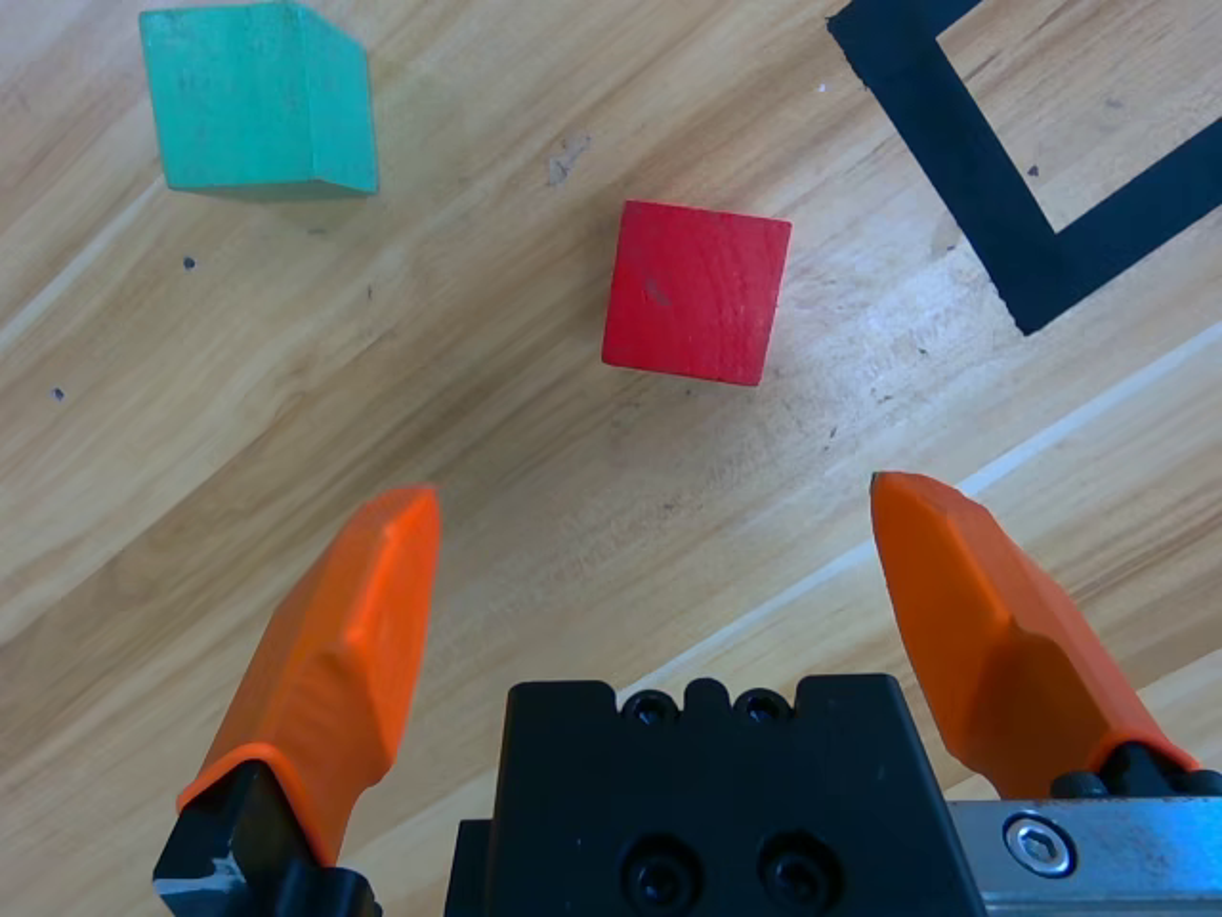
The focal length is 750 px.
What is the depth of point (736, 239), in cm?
17.7
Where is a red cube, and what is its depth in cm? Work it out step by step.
Position in the image: (697, 272)
Opposite edges: (684, 376), (708, 211)
Span in pixels = √((708 - 684)² + (376 - 211)²) = 167 px
Real span ≈ 3.9 cm
Distance from the camera = focal length · real span / span in pixels = 750 · 3.9 / 167 = 17.5 cm
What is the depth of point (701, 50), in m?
0.20
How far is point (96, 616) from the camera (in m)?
0.27
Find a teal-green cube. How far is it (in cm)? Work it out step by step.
Position in the image: (256, 86)
Opposite edges: (155, 110), (369, 94)
Span in pixels = √((369 - 155)² + (110 - 94)²) = 215 px
Real span ≈ 5.4 cm
Distance from the camera = focal length · real span / span in pixels = 750 · 5.4 / 215 = 18.8 cm
